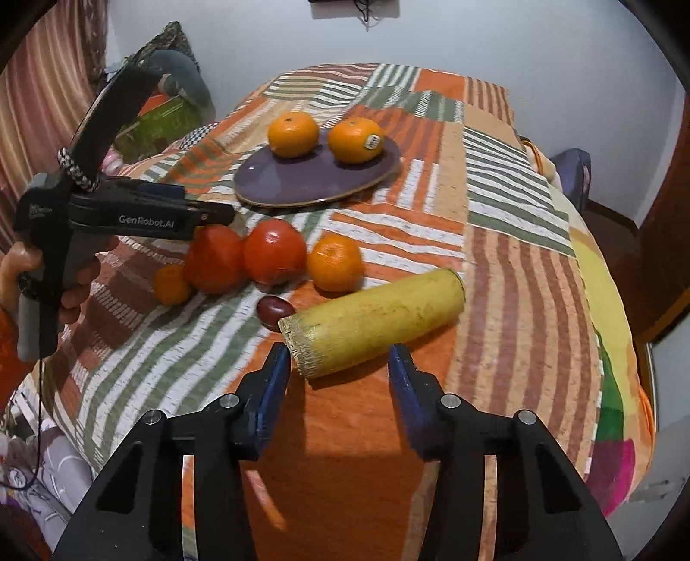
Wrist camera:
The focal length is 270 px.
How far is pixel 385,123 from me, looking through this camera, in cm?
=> 35.9
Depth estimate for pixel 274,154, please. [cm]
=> 31.5
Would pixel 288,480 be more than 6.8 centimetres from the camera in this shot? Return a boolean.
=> true
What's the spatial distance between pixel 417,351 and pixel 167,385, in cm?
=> 14.8
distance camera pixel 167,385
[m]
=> 0.122
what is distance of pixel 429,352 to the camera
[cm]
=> 14.8
